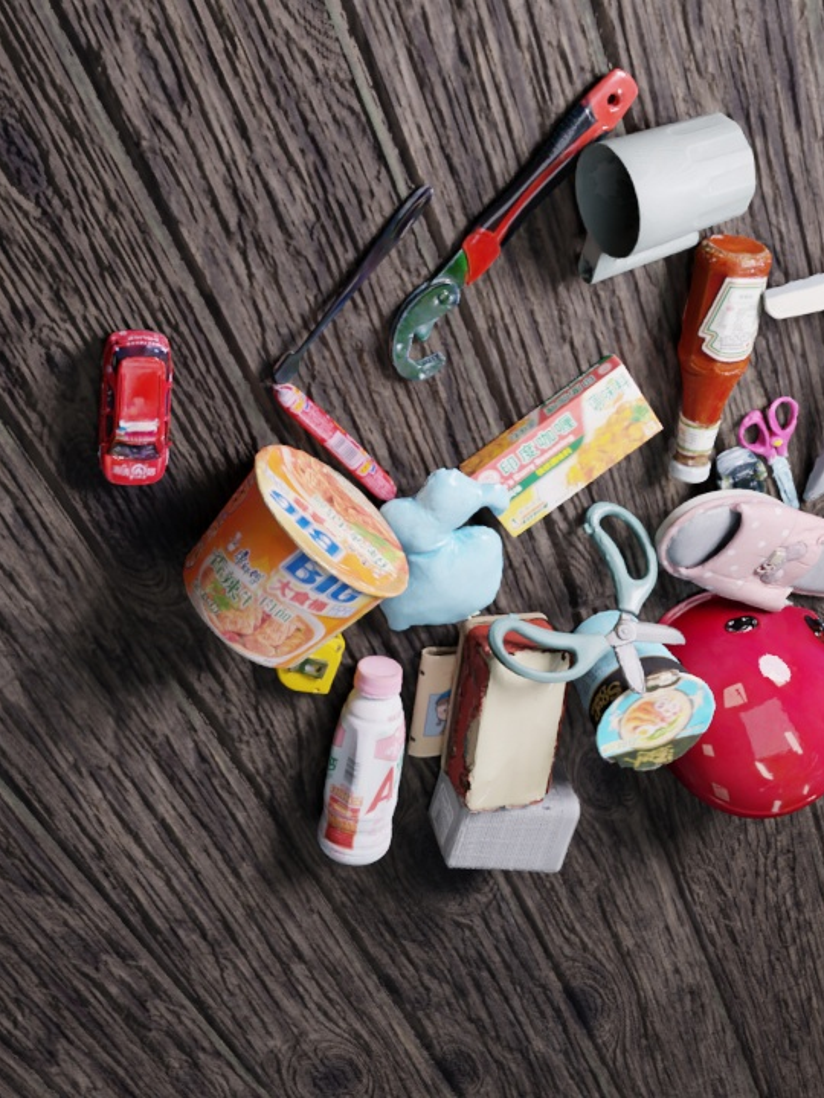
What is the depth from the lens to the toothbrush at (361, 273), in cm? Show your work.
Opposite edges: (426, 185), (275, 383)
Physical span across the line of sight ≈ 18.2 cm
Span in the image = sqrt((426 - 275)^2 + (383 - 185)^2) = 249 px
Focal length ≈ 1400 px
Distance from the camera = focal length * physical span / span in the image = 1400 * 18.2 / 249 = 102.3 cm
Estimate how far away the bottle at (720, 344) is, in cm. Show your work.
Opposite edges: (737, 234), (693, 484)
Physical span across the line of sight ≈ 20.6 cm
Span in the image = sqrt((737 - 693)^2 + (484 - 234)^2) = 254 px
Distance from the camera = focal length * physical span / span in the image = 1400 * 20.6 / 254 = 113.5 cm
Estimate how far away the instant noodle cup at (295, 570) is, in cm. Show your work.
Opposite edges: (356, 487), (233, 650)
Physical span across the line of sight ≈ 15.6 cm
Span in the image = sqrt((356 - 233)^2 + (650 - 487)^2) = 204 px
Distance from the camera = focal length * physical span / span in the image = 1400 * 15.6 / 204 = 107.1 cm
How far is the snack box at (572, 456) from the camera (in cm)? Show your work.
Opposite edges: (497, 516), (649, 404)
Physical span across the line of sight ≈ 15.6 cm
Span in the image = sqrt((649 - 497)^2 + (516 - 404)^2) = 189 px
Distance from the camera = focal length * physical span / span in the image = 1400 * 15.6 / 189 = 115.6 cm
